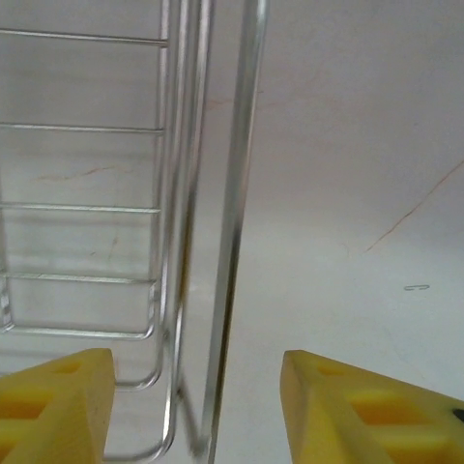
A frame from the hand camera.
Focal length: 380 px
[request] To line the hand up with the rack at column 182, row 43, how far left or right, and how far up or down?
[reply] 0.6 centimetres to the left; 7.2 centimetres up
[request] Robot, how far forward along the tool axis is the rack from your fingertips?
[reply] 10.0 centimetres
